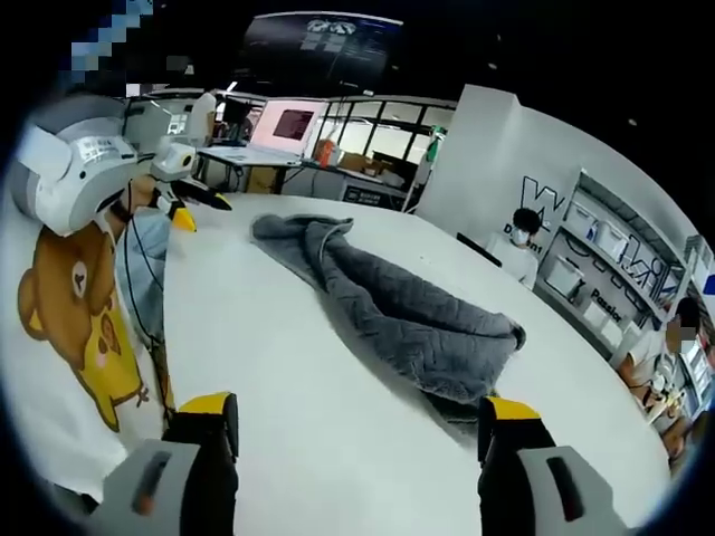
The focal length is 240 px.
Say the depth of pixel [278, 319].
0.28m
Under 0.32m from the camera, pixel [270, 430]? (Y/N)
Y
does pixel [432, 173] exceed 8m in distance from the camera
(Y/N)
N
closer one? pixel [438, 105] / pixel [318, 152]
Pixel [318, 152]
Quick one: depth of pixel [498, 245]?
1.61m
